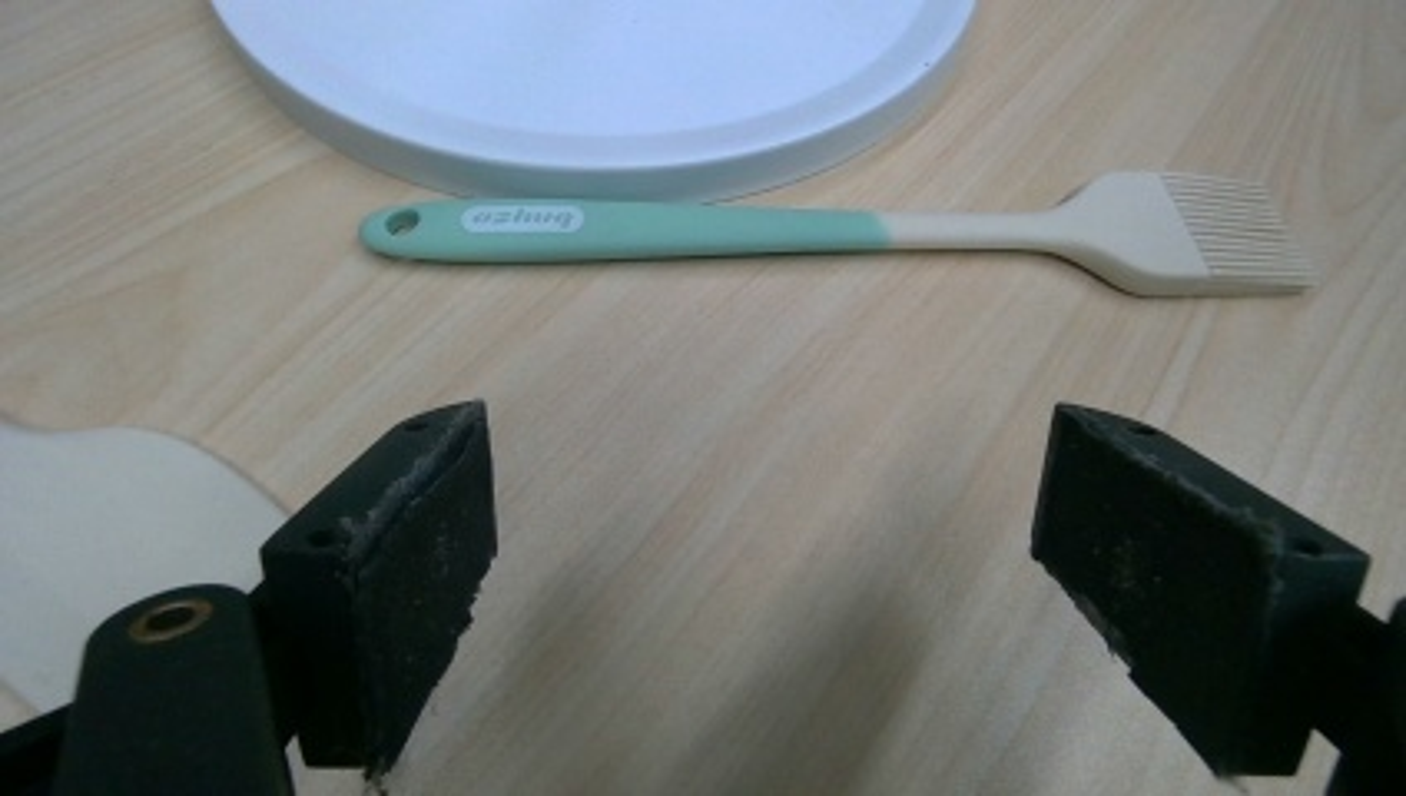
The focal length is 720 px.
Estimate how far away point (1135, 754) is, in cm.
11.3
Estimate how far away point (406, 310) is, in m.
0.144
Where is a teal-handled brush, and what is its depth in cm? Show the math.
Location: (1168, 233)
Opposite edges: (363, 233), (1284, 233)
Span in the image = 1284 − 363 = 921 px
Actual span ≈ 20.1 cm
Distance = focal length × actual span ÷ span in the image = 720 × 20.1 ÷ 921 = 15.7 cm
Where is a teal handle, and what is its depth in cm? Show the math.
Location: (462, 230)
Opposite edges: (363, 230), (883, 230)
Span in the image = 883 − 363 = 520 px
Actual span ≈ 10.8 cm
Distance = focal length × actual span ÷ span in the image = 720 × 10.8 ÷ 520 = 15.0 cm
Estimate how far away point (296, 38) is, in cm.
16.6
